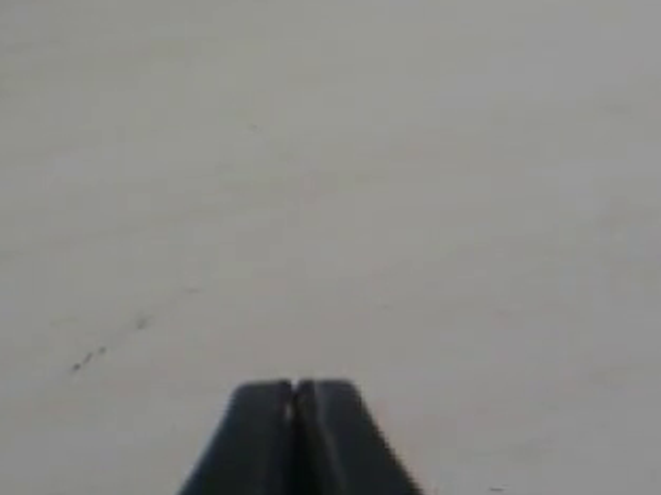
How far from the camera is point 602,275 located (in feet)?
1.264

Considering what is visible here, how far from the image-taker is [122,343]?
0.384 metres

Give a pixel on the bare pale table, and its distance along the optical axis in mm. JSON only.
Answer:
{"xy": [564, 143], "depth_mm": 450}

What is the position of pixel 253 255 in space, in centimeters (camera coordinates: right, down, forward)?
(-3.0, 0.3, 41.4)

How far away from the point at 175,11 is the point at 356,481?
0.525 metres

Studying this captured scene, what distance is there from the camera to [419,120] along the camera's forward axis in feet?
1.560

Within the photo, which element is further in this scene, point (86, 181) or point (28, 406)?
point (86, 181)

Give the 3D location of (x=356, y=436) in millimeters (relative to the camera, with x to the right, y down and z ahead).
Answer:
(2, 18, 102)

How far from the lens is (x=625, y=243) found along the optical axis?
397mm

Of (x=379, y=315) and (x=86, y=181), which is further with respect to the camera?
(x=86, y=181)

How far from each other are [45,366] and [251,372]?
0.252ft

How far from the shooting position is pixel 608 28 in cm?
51.8

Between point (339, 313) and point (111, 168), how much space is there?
0.148m

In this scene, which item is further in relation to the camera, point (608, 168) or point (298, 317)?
point (608, 168)

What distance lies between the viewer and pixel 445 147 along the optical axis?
1.496ft

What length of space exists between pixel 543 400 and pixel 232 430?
0.837ft

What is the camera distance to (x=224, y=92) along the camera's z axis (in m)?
0.513

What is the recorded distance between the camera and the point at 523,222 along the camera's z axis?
1.353ft
